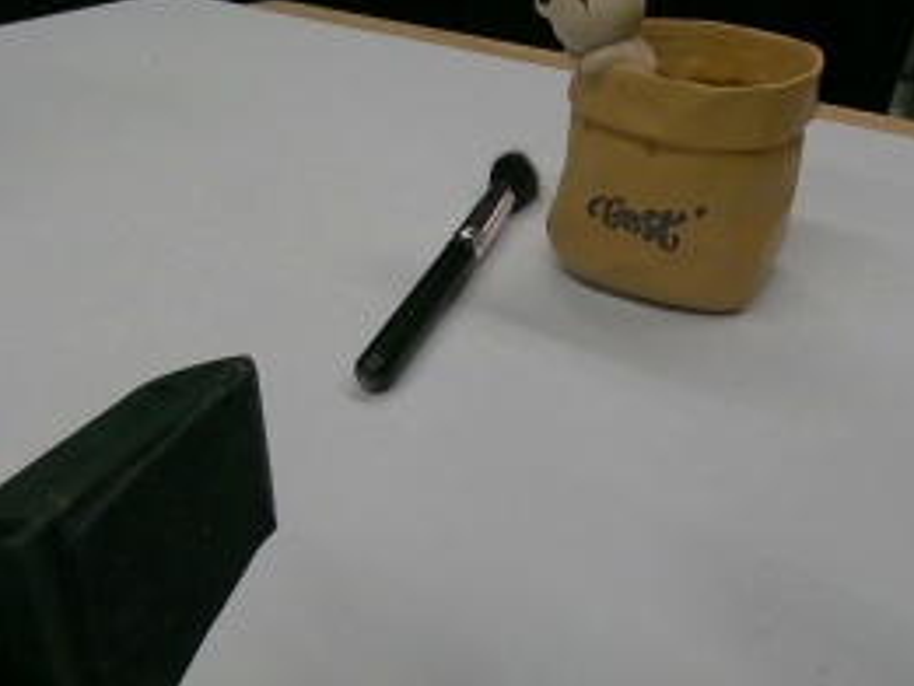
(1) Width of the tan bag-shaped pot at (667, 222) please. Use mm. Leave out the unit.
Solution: 73
